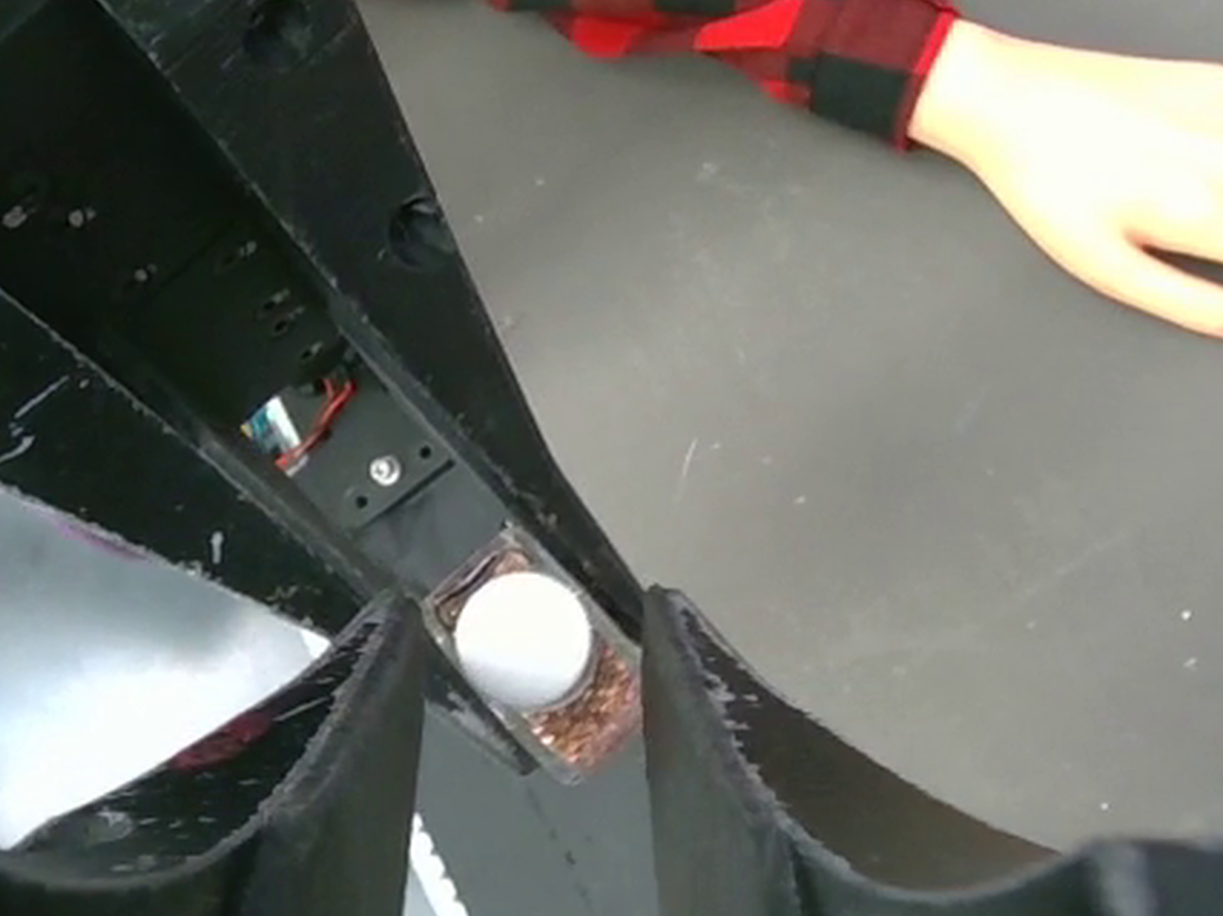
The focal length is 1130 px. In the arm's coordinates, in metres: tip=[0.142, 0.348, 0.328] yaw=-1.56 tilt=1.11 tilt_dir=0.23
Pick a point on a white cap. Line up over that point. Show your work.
White cap: at (521, 633)
Spot straight below the gripper: (534, 610)
Gap right in the picture ≈ 0.008 m
Gap up in the picture ≈ -0.004 m
Picture right, in the arm's axes = (cos(yaw), sin(yaw)) = (cos(-1.56), sin(-1.56)) = (0.011, -1.000)
Picture up, in the arm's axes = (-sin(yaw), cos(yaw)) = (1.000, 0.011)
Move = gap right · picture right + gap up · picture up = 0.008 · (0.011, -1.000) + (-0.004) · (1.000, 0.011) = (-0.004, -0.008) m
Target = tip + move = (0.142, 0.348) + (-0.004, -0.008) = (0.138, 0.340) m
Distance to move = √((-0.004)² + (-0.008)²) = 0.009 m
Lined up already (within 0.02 m)? 0.009 < 0.02, so yes
